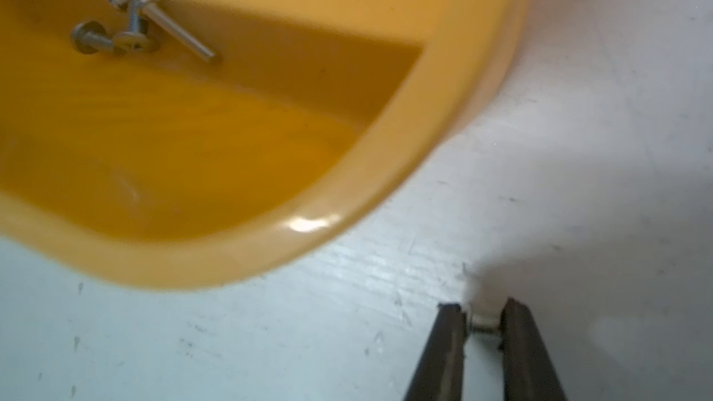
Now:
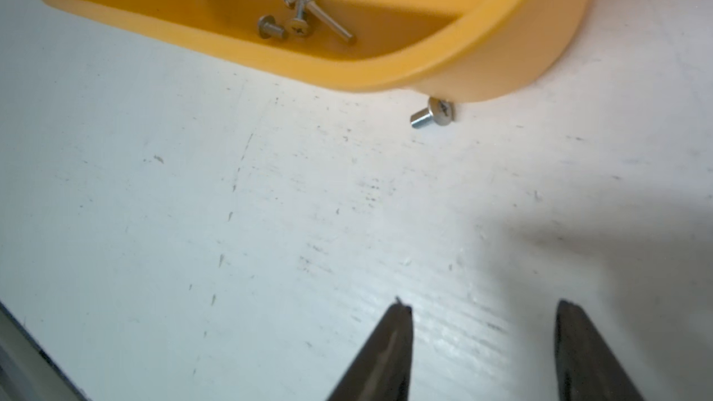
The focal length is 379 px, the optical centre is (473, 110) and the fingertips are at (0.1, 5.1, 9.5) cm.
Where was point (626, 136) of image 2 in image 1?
[567, 197]
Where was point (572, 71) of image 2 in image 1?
[503, 113]
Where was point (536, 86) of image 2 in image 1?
[461, 133]
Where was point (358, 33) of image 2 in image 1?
[222, 49]
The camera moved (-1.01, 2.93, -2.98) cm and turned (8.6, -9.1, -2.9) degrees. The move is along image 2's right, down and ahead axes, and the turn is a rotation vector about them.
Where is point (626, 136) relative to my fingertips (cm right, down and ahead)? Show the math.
In image 1: (567, 197)
Lens distortion: small
Without the rotation = (567, 197) rotated by (-8.6, 9.1, 2.9) degrees = (634, 273)
Parallax in y = 273 - 136 = 137 px
Pixels from centre = 273 - 110 = 163 px
Depth = (focal length * move down - pixels from centre * move ahead) / parallax = (379 * 2.93 - 163 * (-2.98)) / 137 = (1110.47 - (-485.74)) / 137 = 1596.21 / 137 = 11.7 cm
Right of the camera = (x - centre x) * depth / focal length = (626 - 473) * 11.7 / 379 = 4.7 cm
Down from the camera = (y - centre y) * depth / focal length = (136 - 110) * 11.7 / 379 = 0.8 cm
From the fingertips = (right, down, depth) - fingertips = (4.7, 0.8, 11.7) - (0.1, 5.1, 9.5) = (4.6, -4.3, 2.2) cm
Is that point where the fingertips would close? no
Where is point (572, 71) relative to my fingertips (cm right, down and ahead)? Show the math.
In image 1: (503, 113)
Lens distortion: small
Without the rotation = (503, 113) rotated by (-8.6, 9.1, 2.9) degrees = (564, 174)
Parallax in y = 174 - 71 = 103 px
Pixels from centre = 174 - 110 = 64 px
Depth = (focal length * move down - pixels from centre * move ahead) / parallax = (379 * 2.93 - 64 * (-2.98)) / 103 = (1110.47 - (-190.72)) / 103 = 1301.19 / 103 = 12.6 cm
Right of the camera = (x - centre x) * depth / focal length = (572 - 473) * 12.6 / 379 = 3.3 cm
Down from the camera = (y - centre y) * depth / focal length = (71 - 110) * 12.6 / 379 = -1.3 cm
From the fingertips = (right, down, depth) - fingertips = (3.3, -1.3, 12.6) - (0.1, 5.1, 9.5) = (3.2, -6.4, 3.1) cm
Is that point where the fingertips would close? no
